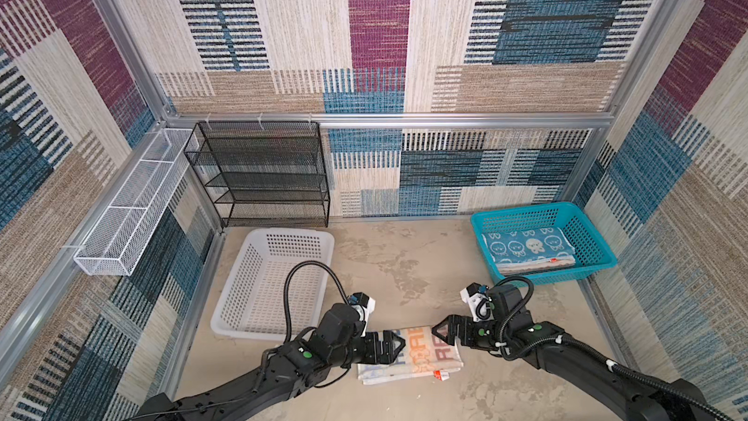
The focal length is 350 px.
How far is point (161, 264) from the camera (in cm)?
93.8
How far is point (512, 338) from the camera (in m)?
0.663
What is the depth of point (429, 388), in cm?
86.9
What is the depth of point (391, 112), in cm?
97.0
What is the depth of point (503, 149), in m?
1.075
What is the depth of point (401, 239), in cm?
118.0
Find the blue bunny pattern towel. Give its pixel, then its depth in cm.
(534, 248), 109.9 cm
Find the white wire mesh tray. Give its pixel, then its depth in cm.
(157, 173), 87.1 cm
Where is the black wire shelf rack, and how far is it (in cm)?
(255, 173), 111.9 cm
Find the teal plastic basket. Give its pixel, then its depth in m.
(592, 253), 1.043 m
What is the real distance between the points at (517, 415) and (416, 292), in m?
0.400
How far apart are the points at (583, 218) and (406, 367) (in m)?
0.708
